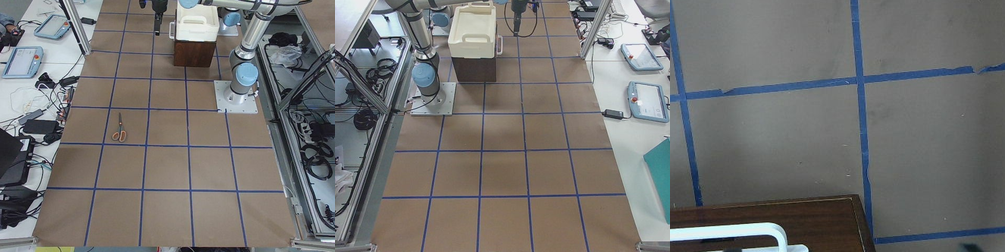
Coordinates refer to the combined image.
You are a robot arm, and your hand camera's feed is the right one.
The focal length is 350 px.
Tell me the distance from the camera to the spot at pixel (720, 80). The camera is separated from the spot at pixel (720, 80) by 47.5 cm.
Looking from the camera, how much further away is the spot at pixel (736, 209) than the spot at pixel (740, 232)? The depth offset of the spot at pixel (736, 209) relative to the spot at pixel (740, 232) is 13.8 cm.
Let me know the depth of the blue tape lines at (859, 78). The camera sees the blue tape lines at (859, 78) at a depth of 48.2 cm.
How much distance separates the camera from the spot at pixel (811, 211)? The estimated depth of the spot at pixel (811, 211) from the camera is 46.2 cm.
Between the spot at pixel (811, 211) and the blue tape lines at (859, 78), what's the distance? The estimated distance from the blue tape lines at (859, 78) to the spot at pixel (811, 211) is 19.0 cm.
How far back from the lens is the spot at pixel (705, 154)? From where the picture was taken, the spot at pixel (705, 154) is about 49.3 cm away.
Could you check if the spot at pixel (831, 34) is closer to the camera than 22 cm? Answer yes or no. no
